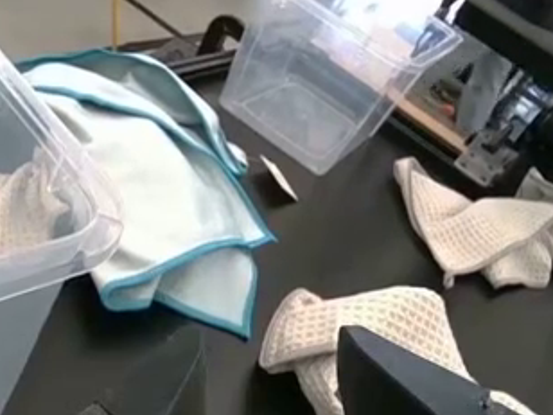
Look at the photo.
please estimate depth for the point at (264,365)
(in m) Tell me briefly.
The camera sees the point at (264,365) at a depth of 0.372 m.
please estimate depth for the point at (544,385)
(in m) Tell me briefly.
The camera sees the point at (544,385) at a depth of 0.522 m.
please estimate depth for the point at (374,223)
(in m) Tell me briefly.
The camera sees the point at (374,223) at a depth of 0.600 m.
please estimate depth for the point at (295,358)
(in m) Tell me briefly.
The camera sees the point at (295,358) at a depth of 0.358 m.
